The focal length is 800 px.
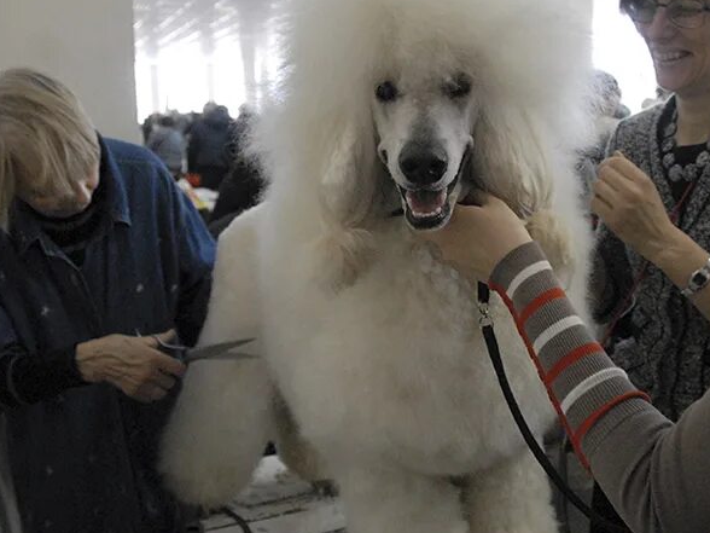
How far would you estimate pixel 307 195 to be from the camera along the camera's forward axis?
0.85 metres

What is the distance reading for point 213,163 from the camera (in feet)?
11.9

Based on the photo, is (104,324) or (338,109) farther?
(104,324)

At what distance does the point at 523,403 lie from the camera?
2.72ft

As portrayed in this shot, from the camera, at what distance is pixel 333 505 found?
1.20 meters

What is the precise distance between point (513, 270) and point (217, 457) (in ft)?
2.24

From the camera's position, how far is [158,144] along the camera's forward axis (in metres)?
3.11

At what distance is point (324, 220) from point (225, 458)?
1.61ft

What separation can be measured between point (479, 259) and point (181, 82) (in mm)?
8652

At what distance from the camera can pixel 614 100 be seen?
102 centimetres

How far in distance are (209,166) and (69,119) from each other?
8.61 feet

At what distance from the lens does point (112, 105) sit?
1525mm

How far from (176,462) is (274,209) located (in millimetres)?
450

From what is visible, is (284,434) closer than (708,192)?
No

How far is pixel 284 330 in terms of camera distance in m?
0.93

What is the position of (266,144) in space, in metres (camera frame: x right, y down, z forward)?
(-0.10, -0.14, 0.91)

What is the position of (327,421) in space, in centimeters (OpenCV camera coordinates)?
(-3, 16, 86)

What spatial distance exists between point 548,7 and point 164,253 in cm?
63

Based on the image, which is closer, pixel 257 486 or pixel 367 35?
pixel 367 35

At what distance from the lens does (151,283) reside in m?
1.13

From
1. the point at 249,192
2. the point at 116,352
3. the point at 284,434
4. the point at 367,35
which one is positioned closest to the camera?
the point at 367,35

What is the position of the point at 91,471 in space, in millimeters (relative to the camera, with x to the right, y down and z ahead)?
(-363, 283, 1123)

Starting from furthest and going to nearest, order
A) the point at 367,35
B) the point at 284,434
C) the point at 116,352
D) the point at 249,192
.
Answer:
the point at 249,192 → the point at 284,434 → the point at 116,352 → the point at 367,35
